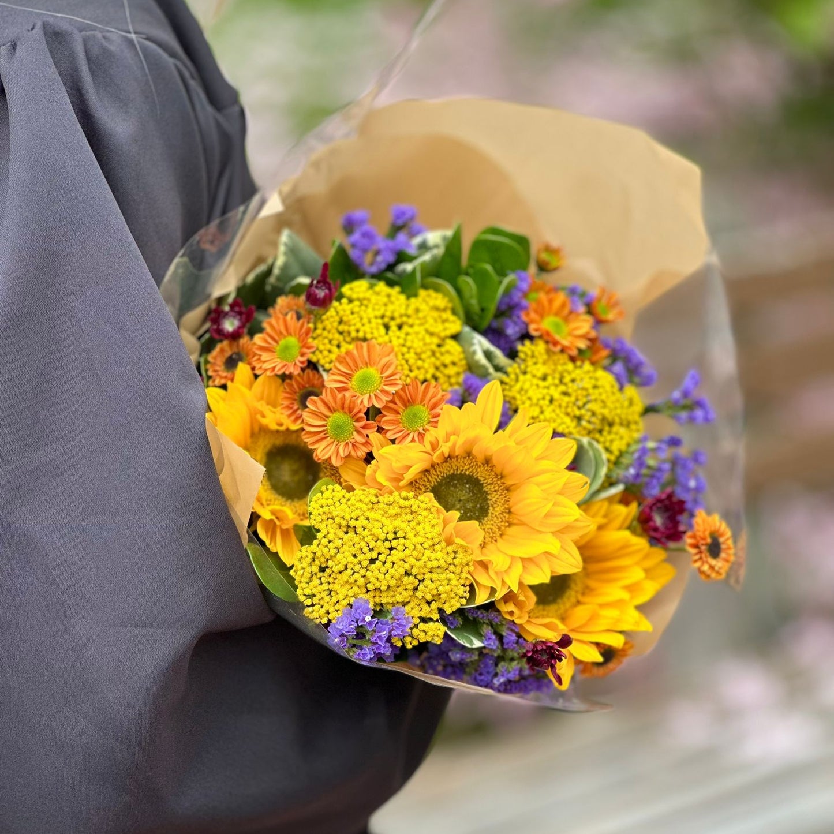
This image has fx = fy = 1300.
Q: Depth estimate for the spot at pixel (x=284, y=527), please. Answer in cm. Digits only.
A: 73.6
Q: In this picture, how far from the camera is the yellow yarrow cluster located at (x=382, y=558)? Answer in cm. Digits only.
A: 69.2
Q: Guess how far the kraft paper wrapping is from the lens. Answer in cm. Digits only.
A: 93.8
